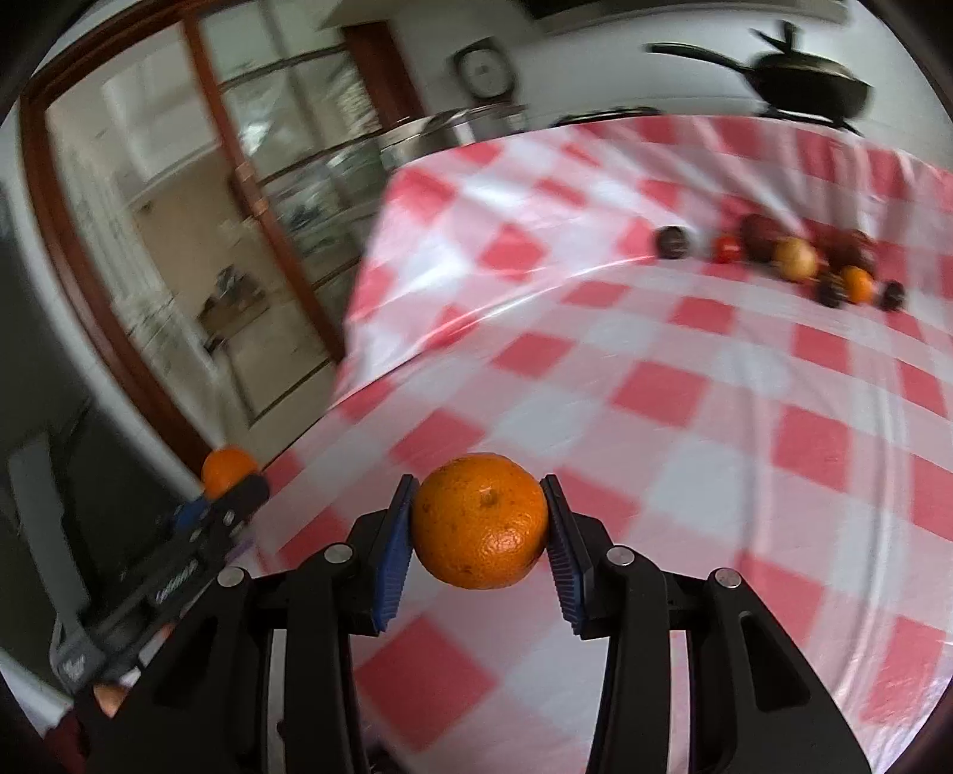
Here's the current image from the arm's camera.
Which way must the wrinkled dark fruit @ 673,243 move to reach the yellow fruit @ 481,514, left or right? Format: JSON
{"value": "left"}
Is the yellow fruit @ 481,514 farther from the camera than the cherry tomato @ 726,251? Answer farther if so, closer if not. Format: JSON
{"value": "closer"}
Moving the wrinkled dark fruit @ 673,243 toward the yellow fruit @ 481,514: up or down, as seen in the picture? Format: JSON
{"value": "down"}
Is the cherry tomato @ 726,251 positioned on the right or on the left of the yellow fruit @ 481,514, as seen in the image? Format: JSON
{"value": "right"}
If a person carried the yellow fruit @ 481,514 to the wrinkled dark fruit @ 673,243, would they be moving it farther from the camera or closer to the camera? Format: JSON
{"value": "farther"}
Looking from the yellow fruit @ 481,514 in the image, is the cherry tomato @ 726,251 up or down? Format: JSON
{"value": "up"}
